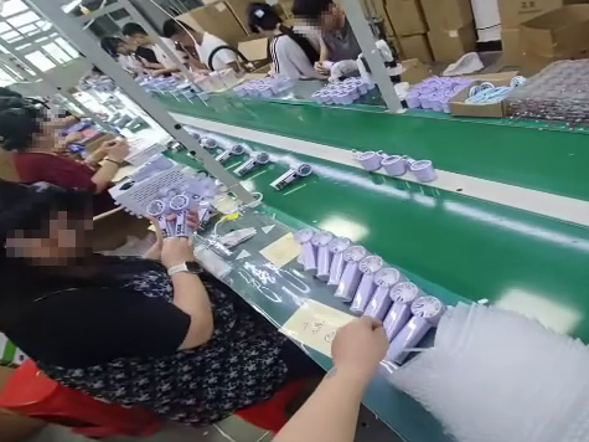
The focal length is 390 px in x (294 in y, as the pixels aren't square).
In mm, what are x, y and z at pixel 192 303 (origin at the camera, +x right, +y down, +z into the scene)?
(-226, 251, 953)

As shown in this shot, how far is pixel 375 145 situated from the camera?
1805 millimetres

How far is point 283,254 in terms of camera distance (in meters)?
1.067

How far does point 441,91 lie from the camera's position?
1356 millimetres

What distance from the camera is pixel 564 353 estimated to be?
0.436 metres

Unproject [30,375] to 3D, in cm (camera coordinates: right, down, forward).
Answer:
(-101.5, 81.4, 175.8)

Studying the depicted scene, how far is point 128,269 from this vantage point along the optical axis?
102.8 centimetres

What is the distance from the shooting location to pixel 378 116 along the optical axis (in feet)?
5.646

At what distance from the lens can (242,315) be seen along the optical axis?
1.087m

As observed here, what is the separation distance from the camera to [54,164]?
2.221 m

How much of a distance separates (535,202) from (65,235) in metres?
1.092

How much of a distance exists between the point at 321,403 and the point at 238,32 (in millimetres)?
4062

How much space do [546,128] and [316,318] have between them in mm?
936

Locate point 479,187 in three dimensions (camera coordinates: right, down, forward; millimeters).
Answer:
(467, -113, 920)

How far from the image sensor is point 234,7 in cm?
351.3
